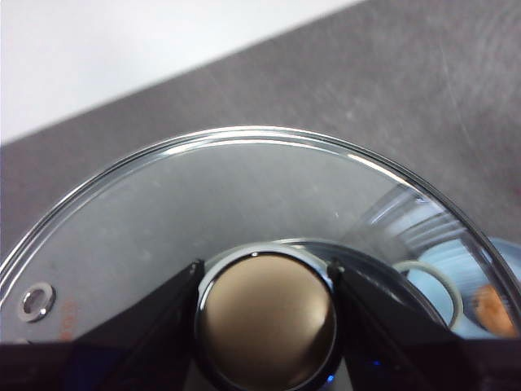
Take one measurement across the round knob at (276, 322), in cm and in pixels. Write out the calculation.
Physical size ~ 3.7 cm
Edges: (199, 322), (334, 322)
Apparent size = 334 - 199 = 135 px
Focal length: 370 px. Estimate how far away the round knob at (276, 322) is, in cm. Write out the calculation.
Distance = focal length * physical size / apparent size = 370 * 3.7 / 135 = 10.1 cm
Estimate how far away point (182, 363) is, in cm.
10.3
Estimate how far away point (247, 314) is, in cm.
10.2
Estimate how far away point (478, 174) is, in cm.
53.5
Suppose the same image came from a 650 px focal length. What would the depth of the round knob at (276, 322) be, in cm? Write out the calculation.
Distance = focal length * physical size / apparent size = 650 * 3.7 / 135 = 17.8 cm
